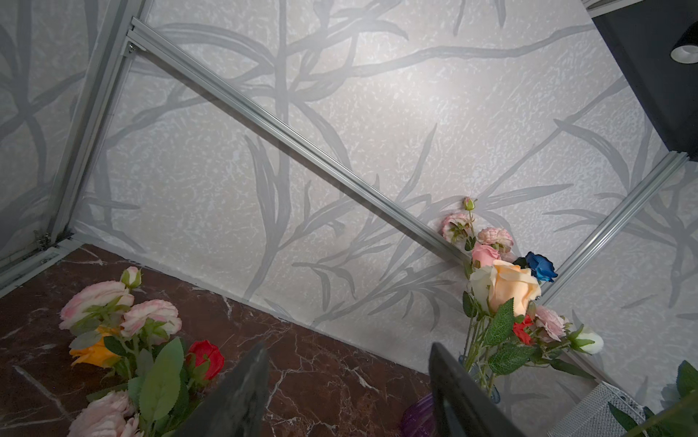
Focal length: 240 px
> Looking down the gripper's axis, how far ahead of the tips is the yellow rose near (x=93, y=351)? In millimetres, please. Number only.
163
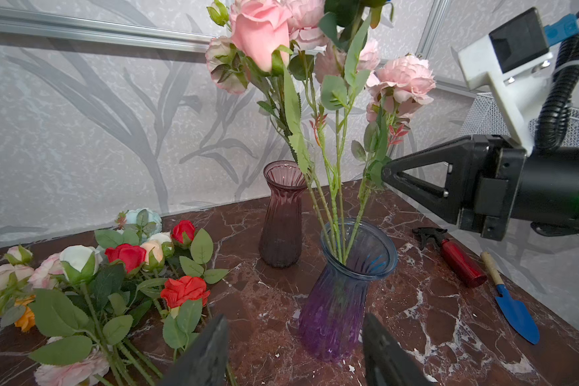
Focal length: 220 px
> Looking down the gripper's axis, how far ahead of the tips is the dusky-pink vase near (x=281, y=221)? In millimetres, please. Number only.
328
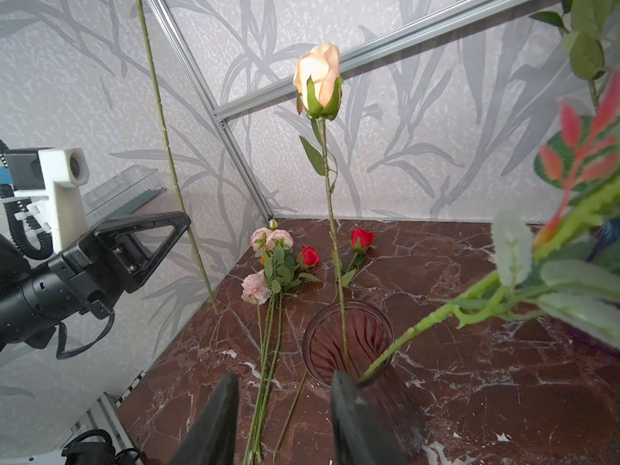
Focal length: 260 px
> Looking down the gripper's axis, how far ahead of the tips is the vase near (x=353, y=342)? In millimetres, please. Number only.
164
